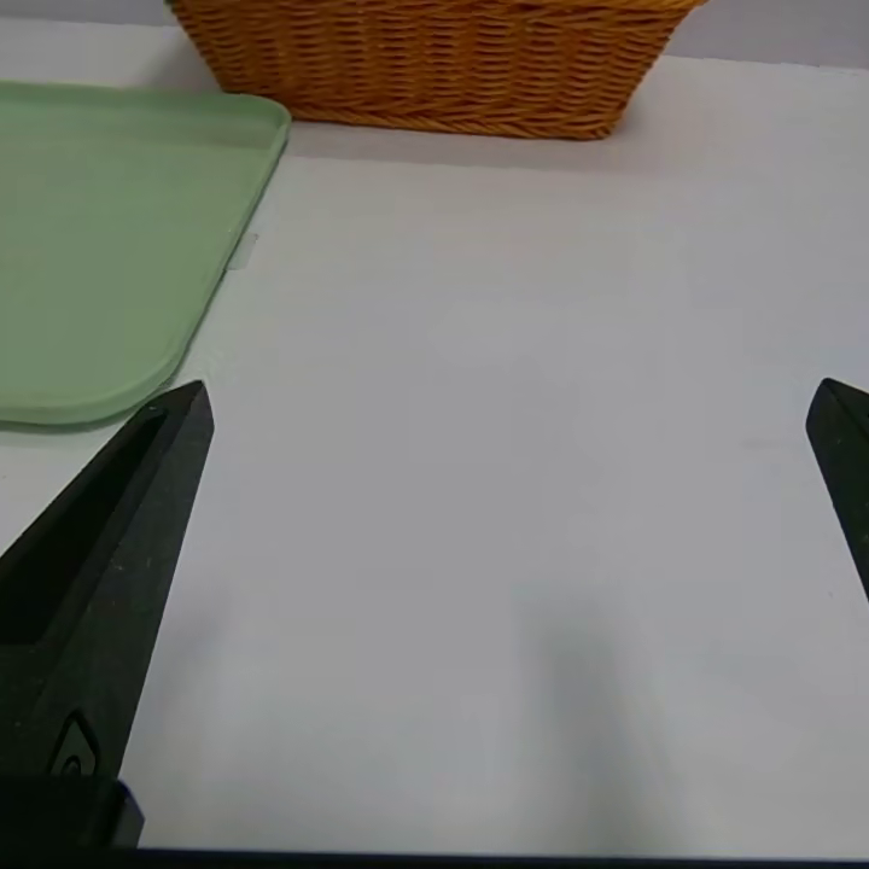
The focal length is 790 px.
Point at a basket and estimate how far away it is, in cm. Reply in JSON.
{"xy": [489, 68], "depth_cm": 40.8}
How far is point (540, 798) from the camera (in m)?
0.174
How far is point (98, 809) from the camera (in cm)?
6.1
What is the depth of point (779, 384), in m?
0.281
